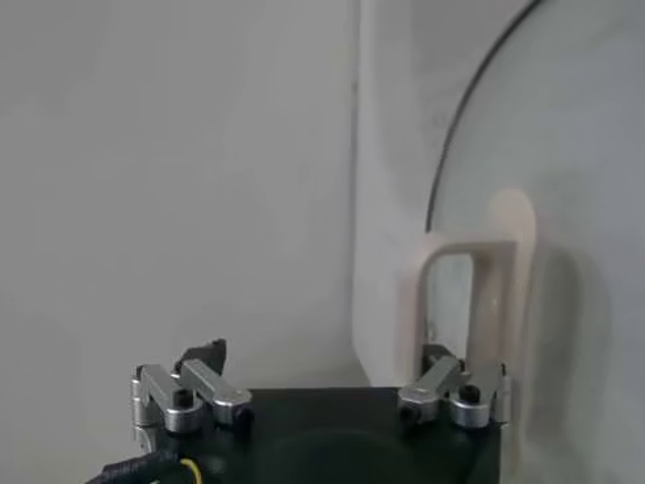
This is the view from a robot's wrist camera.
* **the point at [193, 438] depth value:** 14.2 centimeters
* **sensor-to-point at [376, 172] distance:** 47.4 centimeters
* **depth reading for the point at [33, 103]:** 50.4 centimeters
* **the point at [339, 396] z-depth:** 17.1 centimeters
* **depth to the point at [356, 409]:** 16.2 centimeters
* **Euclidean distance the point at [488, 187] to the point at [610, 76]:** 8.6 centimeters
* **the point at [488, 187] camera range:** 24.4 centimeters
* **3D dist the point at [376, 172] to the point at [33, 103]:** 42.6 centimeters
